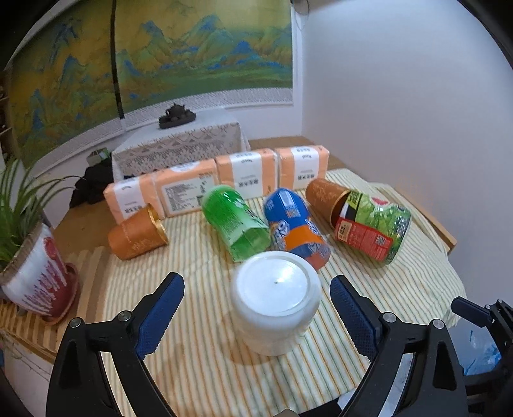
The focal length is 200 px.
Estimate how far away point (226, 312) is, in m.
0.211
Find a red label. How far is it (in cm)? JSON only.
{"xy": [364, 238], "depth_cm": 23.2}
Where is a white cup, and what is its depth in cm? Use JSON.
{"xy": [275, 287], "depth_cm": 13.5}
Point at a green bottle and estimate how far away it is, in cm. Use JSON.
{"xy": [244, 233], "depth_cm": 23.4}
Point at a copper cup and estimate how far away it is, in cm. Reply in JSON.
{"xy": [141, 233], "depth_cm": 24.9}
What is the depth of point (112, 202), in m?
0.295
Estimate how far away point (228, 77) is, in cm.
127.9
